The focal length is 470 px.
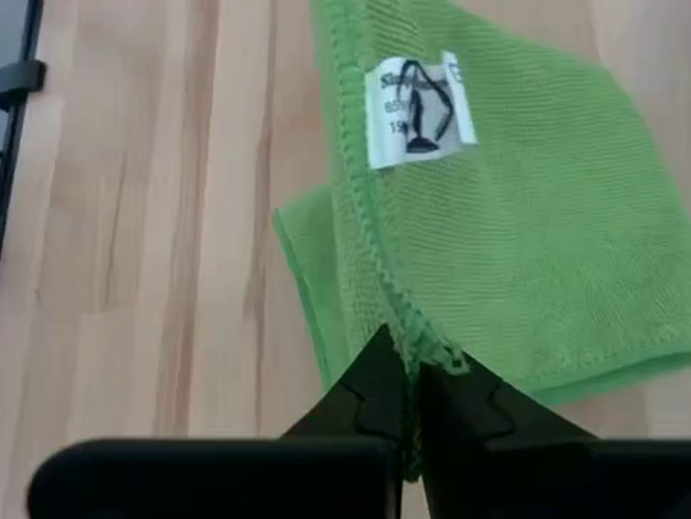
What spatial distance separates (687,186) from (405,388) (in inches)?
7.75

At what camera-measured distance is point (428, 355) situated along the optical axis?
0.281 feet

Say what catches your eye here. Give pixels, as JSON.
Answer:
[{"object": "small white tag", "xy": [421, 107]}]

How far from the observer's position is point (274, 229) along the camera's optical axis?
0.26m

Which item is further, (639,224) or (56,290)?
(56,290)

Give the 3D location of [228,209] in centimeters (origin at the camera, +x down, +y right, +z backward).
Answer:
(-2.9, -6.8, -27.1)

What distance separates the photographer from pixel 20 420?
11.61 inches

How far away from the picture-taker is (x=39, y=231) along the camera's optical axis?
31.3 cm

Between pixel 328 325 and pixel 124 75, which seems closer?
pixel 328 325

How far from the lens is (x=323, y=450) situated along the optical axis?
0.04m

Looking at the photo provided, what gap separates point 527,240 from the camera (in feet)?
0.65

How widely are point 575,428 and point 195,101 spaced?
28.5 centimetres

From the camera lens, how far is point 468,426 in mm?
62

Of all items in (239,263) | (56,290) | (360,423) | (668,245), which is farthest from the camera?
(56,290)

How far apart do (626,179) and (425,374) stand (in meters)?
0.17

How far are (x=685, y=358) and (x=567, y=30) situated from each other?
6.36 inches

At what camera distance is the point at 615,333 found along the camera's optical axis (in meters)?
0.19

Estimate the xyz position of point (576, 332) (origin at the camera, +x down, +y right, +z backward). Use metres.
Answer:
(0.030, 0.096, -0.190)
